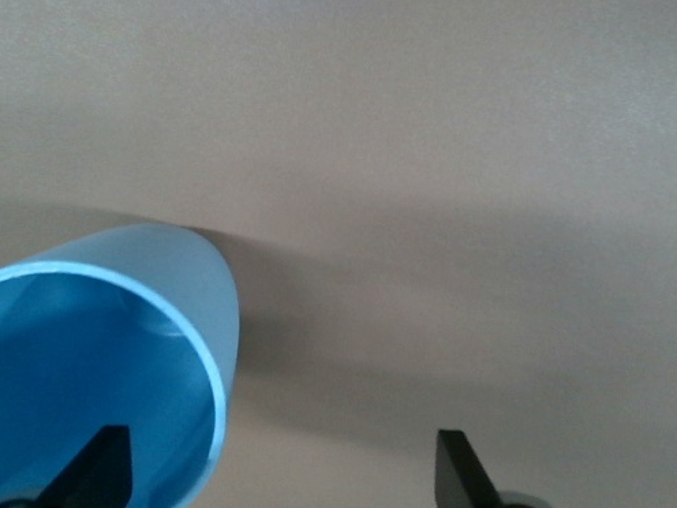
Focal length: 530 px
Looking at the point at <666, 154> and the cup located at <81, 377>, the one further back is the point at <666, 154>.
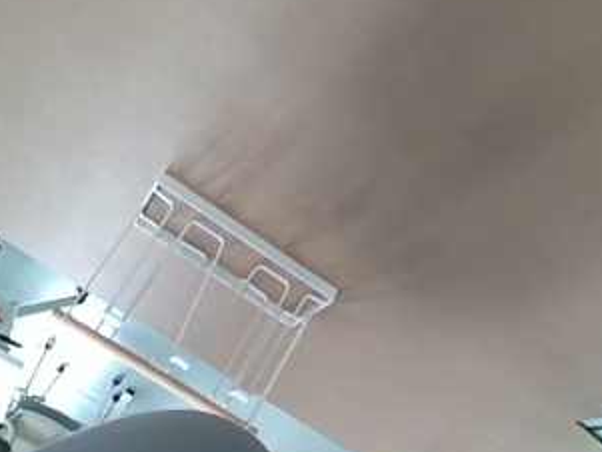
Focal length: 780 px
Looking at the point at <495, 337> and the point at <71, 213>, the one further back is the point at <71, 213>.
